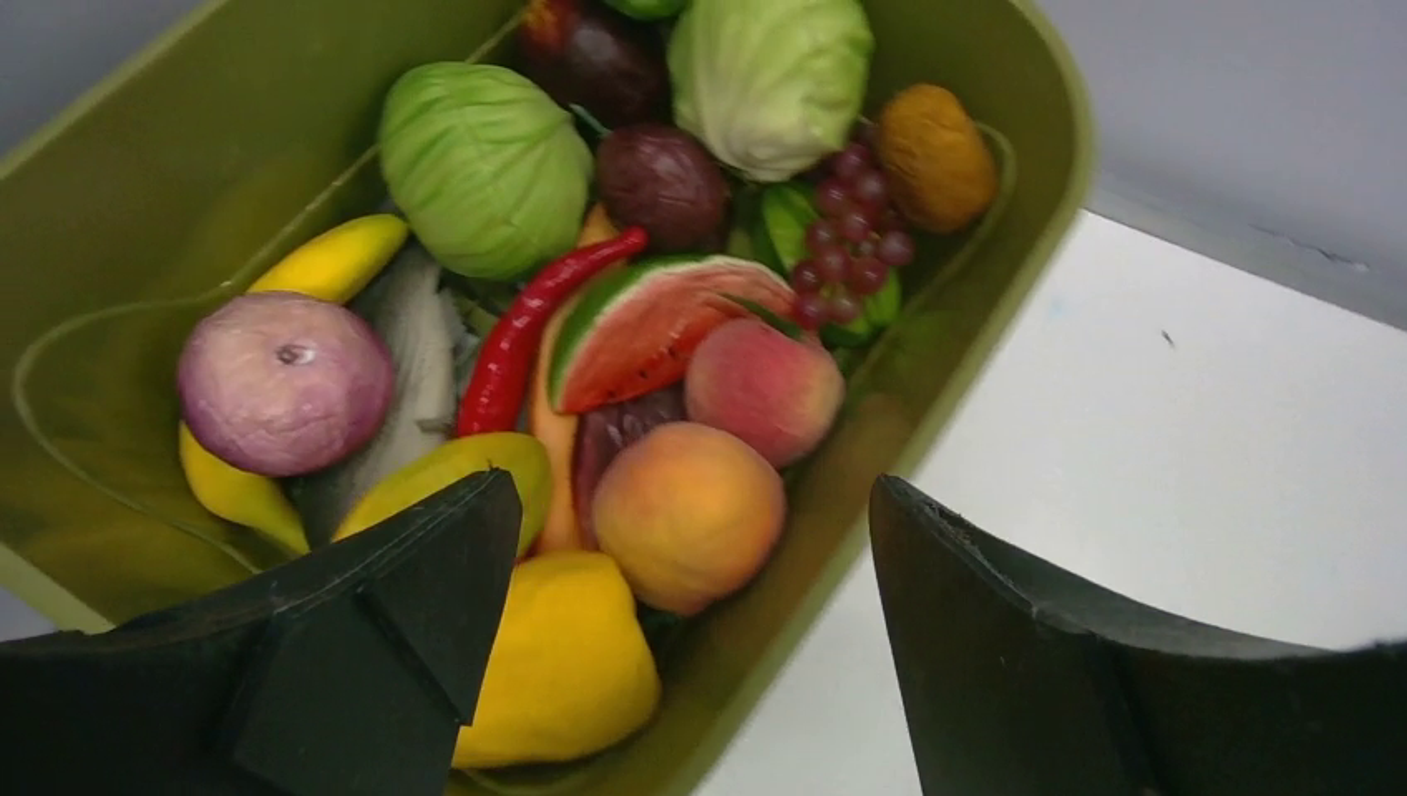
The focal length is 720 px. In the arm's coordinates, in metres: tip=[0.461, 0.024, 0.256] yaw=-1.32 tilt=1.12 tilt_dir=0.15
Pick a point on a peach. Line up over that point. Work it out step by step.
Peach: at (764, 382)
Spot straight below the gripper: (641, 522)
Offset right in the picture ≈ 0.052 m
Offset up in the picture ≈ 0.061 m
Picture right, in the arm's axes = (cos(yaw), sin(yaw)) = (cos(-1.32), sin(-1.32)) = (0.248, -0.969)
Picture up, in the arm's axes = (-sin(yaw), cos(yaw)) = (0.969, 0.248)
Move = offset right × picture right + offset up × picture up = 0.052 × (0.248, -0.969) + 0.061 × (0.969, 0.248) = (0.072, -0.035) m
Target = tip + move = (0.461, 0.024) + (0.072, -0.035) = (0.533, -0.011) m
Distance to move = √(0.072² + (-0.035)²) = 0.080 m
Lined up to begin with (within 0.02 m)? 0.080 ≥ 0.02, so no
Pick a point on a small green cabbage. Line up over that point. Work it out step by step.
Small green cabbage: at (485, 156)
Spot straight below the gripper: (641, 522)
Offset right in the picture ≈ -0.067 m
Offset up in the picture ≈ 0.146 m
Picture right, in the arm's axes = (cos(yaw), sin(yaw)) = (cos(-1.32), sin(-1.32)) = (0.248, -0.969)
Picture up, in the arm's axes = (-sin(yaw), cos(yaw)) = (0.969, 0.248)
Move = offset right × picture right + offset up × picture up = -0.067 × (0.248, -0.969) + 0.146 × (0.969, 0.248) = (0.125, 0.101) m
Target = tip + move = (0.461, 0.024) + (0.125, 0.101) = (0.586, 0.125) m
Distance to move = √(0.125² + 0.101²) = 0.161 m
Lined up to begin with (within 0.02 m)? 0.161 ≥ 0.02, so no
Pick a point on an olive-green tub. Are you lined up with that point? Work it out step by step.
Olive-green tub: at (208, 161)
Spot straight below the gripper: (641, 522)
Offset right in the picture ≈ -0.164 m
Offset up in the picture ≈ 0.130 m
Picture right, in the arm's axes = (cos(yaw), sin(yaw)) = (cos(-1.32), sin(-1.32)) = (0.248, -0.969)
Picture up, in the arm's axes = (-sin(yaw), cos(yaw)) = (0.969, 0.248)
Move = offset right × picture right + offset up × picture up = -0.164 × (0.248, -0.969) + 0.130 × (0.969, 0.248) = (0.085, 0.191) m
Target = tip + move = (0.461, 0.024) + (0.085, 0.191) = (0.546, 0.215) m
Distance to move = √(0.085² + 0.191²) = 0.209 m
Lined up (within 0.02 m)? 0.209 ≥ 0.02, so no
